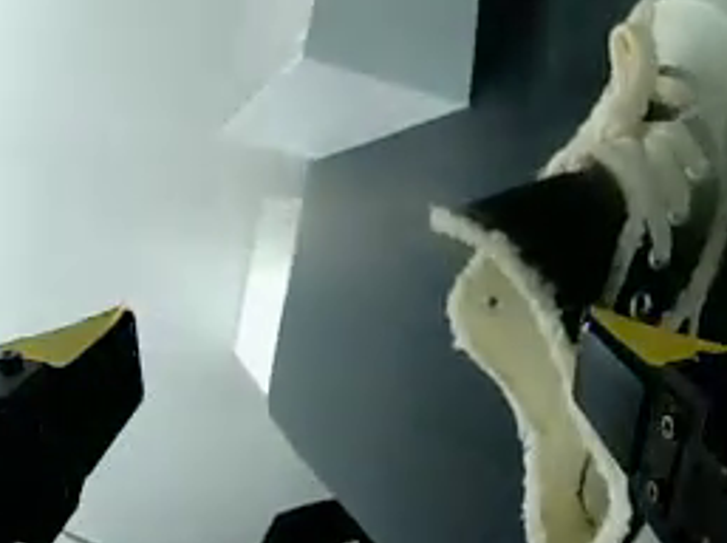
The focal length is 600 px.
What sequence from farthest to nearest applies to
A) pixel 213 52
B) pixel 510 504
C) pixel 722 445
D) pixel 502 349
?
pixel 213 52 → pixel 510 504 → pixel 502 349 → pixel 722 445

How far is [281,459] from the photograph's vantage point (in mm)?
1745

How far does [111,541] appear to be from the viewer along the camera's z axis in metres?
1.589

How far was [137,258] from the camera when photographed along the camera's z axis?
5.009 ft

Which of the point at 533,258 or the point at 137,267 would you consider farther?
the point at 137,267

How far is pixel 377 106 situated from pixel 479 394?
254mm

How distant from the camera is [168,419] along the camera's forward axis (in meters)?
1.604

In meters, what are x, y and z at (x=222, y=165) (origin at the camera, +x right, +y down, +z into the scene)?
(-0.384, -0.279, 1.574)

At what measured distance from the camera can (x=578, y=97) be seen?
333 mm

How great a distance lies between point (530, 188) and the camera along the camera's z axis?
0.193 m

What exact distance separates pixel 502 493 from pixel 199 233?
135.5 centimetres

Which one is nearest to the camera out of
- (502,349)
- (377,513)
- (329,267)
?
(502,349)

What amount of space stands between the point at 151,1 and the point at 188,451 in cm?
127.3

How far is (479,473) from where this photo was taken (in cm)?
37.4

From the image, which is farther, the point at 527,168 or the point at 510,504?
the point at 527,168

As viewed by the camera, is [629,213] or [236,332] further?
[236,332]

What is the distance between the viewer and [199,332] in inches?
63.40

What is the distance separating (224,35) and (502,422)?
145.5cm

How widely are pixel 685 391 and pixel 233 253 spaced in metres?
1.593

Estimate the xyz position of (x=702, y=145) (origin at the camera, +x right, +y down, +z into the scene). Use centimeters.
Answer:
(11.9, -3.7, 18.2)

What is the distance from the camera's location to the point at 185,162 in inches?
60.57

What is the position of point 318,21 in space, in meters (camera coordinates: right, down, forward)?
(-0.033, -0.178, 0.402)

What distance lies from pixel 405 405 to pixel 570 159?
1.010ft
